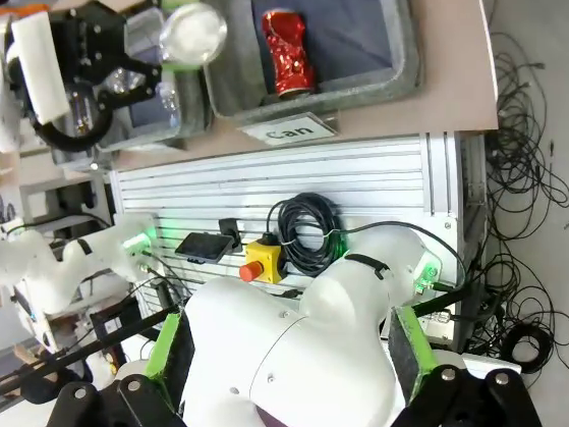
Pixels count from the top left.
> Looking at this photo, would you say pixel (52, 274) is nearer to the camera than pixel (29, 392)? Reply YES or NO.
YES
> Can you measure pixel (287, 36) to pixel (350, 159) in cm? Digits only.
26.6
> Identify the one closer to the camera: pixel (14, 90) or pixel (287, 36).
pixel (14, 90)
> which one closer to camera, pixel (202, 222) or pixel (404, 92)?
pixel (404, 92)
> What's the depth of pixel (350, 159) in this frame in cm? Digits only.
65.4
